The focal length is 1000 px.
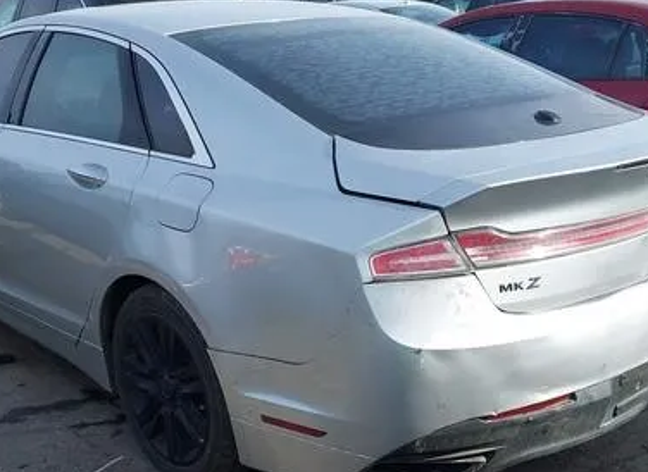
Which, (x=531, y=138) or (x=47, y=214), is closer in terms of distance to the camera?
(x=531, y=138)

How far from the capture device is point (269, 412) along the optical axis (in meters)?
2.96

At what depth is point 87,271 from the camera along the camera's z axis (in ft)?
12.1

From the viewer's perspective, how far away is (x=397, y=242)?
266cm

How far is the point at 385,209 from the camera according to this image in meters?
2.72

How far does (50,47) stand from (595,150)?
2388mm

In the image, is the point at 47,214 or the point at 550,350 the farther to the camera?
the point at 47,214

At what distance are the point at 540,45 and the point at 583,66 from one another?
46 centimetres

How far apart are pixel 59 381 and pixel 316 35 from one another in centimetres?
195

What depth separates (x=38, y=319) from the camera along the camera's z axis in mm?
4151

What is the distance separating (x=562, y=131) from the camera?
3207 mm

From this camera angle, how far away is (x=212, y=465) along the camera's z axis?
326cm

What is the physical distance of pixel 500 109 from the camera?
334 cm

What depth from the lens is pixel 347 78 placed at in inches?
135

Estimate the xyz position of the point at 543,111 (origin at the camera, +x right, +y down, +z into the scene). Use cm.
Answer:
(72, -41, 338)

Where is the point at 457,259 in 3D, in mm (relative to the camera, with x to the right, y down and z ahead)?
(351, 63, 2691)

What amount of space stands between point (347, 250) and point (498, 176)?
452 millimetres

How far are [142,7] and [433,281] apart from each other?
6.98 ft

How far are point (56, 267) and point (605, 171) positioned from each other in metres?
2.12

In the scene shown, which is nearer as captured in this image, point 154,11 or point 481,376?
point 481,376

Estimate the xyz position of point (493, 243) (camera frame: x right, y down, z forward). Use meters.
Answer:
(0.45, 0.02, 2.74)
